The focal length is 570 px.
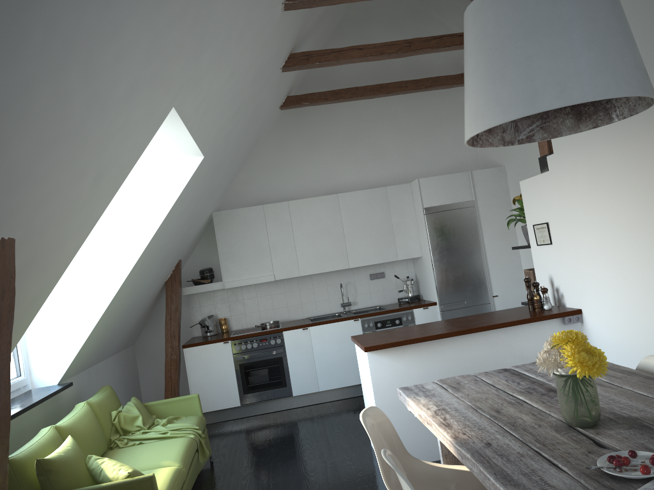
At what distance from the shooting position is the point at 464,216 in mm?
6589

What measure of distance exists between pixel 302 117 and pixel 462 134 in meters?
2.11

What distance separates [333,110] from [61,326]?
4279 millimetres

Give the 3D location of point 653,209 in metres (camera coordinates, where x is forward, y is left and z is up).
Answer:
(3.31, -1.91, 0.21)

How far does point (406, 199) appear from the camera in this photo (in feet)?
22.5

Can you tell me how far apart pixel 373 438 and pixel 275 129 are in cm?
520

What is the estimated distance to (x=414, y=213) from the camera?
6.86m

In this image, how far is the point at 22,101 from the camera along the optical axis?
184cm

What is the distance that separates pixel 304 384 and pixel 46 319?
289cm

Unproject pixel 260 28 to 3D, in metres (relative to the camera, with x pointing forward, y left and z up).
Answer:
(4.00, 0.47, 1.53)

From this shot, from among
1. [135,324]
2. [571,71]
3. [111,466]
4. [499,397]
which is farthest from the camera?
[135,324]

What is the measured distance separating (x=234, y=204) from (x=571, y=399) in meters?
5.50

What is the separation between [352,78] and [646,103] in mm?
5499

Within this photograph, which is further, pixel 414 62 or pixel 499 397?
pixel 414 62

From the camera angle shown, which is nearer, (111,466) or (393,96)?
(111,466)

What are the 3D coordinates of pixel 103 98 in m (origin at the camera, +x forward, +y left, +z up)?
(2.36, 0.93, 0.61)

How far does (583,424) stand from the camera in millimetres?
2147

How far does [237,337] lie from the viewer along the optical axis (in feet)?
20.7

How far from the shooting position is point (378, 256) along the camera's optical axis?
679cm

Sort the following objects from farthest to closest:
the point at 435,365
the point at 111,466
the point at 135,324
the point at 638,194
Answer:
the point at 135,324, the point at 435,365, the point at 638,194, the point at 111,466

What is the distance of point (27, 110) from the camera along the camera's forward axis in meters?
1.89

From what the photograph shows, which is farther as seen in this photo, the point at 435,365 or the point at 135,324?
the point at 135,324

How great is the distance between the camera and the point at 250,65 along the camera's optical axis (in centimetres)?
434
